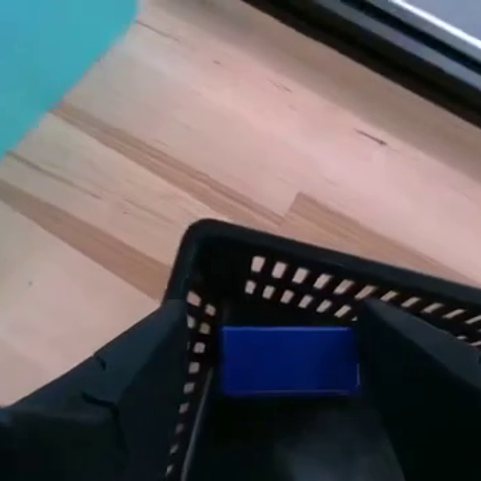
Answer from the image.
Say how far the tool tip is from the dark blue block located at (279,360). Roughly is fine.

1 centimetre

